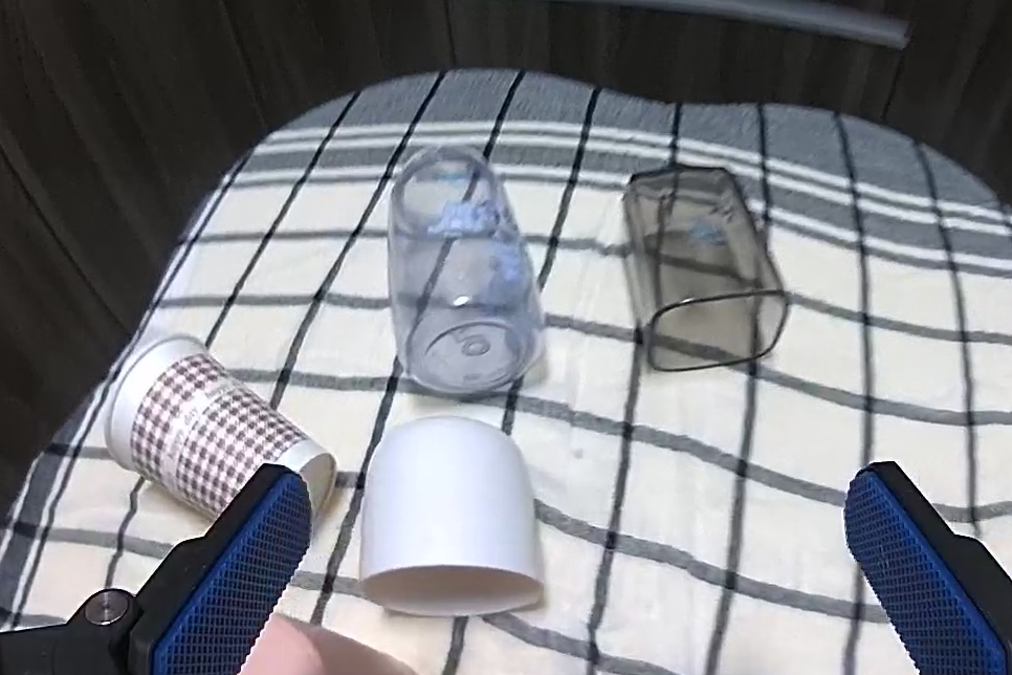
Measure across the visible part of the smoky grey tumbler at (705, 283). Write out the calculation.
Real size ≈ 10.5 cm
Edges: (678, 164), (725, 366)
Size in pixels = √((725 - 678)² + (366 - 164)²) = 207 px
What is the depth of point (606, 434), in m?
0.29
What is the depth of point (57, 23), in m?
0.53
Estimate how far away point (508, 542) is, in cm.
20.5
